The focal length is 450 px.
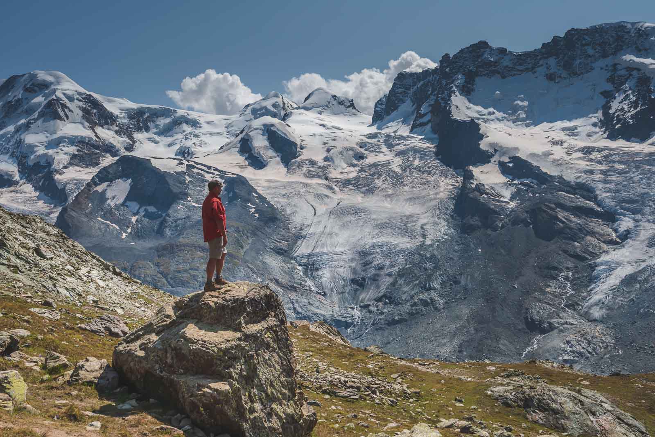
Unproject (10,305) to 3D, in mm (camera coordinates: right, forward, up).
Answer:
(-16052, 22703, -4400)

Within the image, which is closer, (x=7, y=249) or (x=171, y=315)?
(x=171, y=315)

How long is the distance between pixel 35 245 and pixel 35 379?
22.0 metres

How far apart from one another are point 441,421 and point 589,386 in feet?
122

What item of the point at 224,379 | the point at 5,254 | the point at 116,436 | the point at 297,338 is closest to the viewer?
the point at 116,436

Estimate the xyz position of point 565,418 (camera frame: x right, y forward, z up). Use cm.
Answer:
(2072, 3891, -1736)

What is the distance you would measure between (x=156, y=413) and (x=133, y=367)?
2314 mm

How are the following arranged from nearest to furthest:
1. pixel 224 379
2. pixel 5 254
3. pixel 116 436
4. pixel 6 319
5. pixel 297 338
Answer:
pixel 116 436 < pixel 224 379 < pixel 6 319 < pixel 5 254 < pixel 297 338

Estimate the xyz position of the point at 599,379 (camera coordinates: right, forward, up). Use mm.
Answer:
(39178, 64500, -23171)

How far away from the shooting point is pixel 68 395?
603 inches

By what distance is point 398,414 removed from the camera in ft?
99.9

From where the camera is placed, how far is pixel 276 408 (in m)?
17.2

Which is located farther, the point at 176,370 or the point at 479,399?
the point at 479,399

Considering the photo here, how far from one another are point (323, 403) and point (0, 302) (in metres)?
18.6

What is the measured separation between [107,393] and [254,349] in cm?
539

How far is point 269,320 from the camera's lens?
18.8m

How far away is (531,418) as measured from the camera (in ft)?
127

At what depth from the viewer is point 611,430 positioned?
3972cm

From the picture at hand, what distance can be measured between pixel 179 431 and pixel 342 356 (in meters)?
37.8

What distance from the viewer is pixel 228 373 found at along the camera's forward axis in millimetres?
15828

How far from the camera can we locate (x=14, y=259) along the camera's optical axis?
100 feet

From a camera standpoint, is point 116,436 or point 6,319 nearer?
point 116,436

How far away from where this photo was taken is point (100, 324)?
25.5 meters
